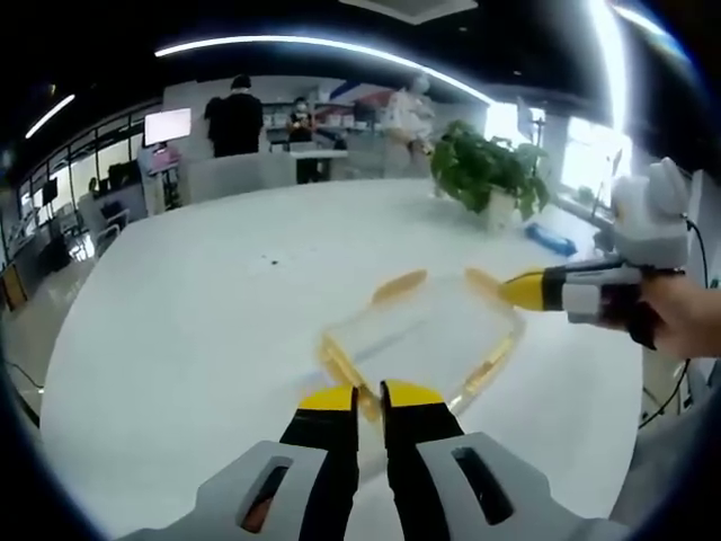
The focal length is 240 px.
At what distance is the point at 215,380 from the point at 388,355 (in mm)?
180

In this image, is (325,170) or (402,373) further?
(325,170)

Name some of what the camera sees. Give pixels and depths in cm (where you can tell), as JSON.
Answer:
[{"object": "clear plastic food container", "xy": [423, 338]}, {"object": "wide white table", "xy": [202, 338], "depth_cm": 22.5}]

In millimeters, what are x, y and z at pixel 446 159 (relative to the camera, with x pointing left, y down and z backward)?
(-216, -307, -577)

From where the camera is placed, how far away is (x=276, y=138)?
11.432ft

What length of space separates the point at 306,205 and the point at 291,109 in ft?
12.98

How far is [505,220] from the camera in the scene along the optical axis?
0.58 meters

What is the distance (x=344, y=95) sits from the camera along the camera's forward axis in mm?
3664

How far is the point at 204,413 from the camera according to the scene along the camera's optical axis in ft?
0.49

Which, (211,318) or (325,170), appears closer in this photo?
(211,318)

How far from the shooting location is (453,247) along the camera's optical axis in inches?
19.02

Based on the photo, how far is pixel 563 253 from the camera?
0.53 metres

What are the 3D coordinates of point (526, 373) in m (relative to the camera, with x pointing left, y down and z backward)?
(-0.181, 0.116, -0.210)

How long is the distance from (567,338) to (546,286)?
0.20m

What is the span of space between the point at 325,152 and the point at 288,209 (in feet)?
8.21

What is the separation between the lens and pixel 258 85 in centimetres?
289.7

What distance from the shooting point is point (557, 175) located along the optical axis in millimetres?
3027

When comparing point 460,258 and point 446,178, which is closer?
point 460,258
